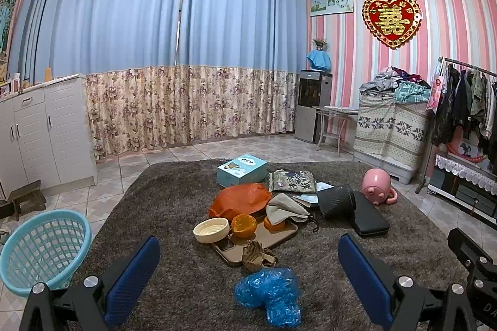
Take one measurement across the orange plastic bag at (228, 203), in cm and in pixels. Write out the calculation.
Real span: about 12.8 cm
Opposite edges: (207, 211), (268, 191)
Span in pixels = sqrt((268 - 207)^2 + (211 - 191)^2) = 64 px
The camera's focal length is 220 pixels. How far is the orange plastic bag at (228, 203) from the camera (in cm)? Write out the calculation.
Distance from the camera = focal length * real span / span in pixels = 220 * 12.8 / 64 = 44.0 cm
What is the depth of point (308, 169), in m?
0.62
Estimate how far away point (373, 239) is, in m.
0.35
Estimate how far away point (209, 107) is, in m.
2.53
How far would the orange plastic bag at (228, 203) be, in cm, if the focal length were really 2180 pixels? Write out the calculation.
Distance from the camera = focal length * real span / span in pixels = 2180 * 12.8 / 64 = 436.0 cm
